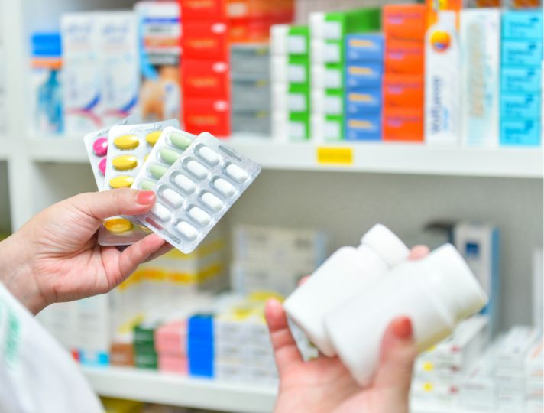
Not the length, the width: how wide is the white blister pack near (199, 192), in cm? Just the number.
5.9

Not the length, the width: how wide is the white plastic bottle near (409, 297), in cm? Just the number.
5.9

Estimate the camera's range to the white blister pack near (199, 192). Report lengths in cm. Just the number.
116.0

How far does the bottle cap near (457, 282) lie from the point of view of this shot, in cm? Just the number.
96.1

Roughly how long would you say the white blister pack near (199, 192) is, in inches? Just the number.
3.7

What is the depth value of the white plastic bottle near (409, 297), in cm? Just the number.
96.9

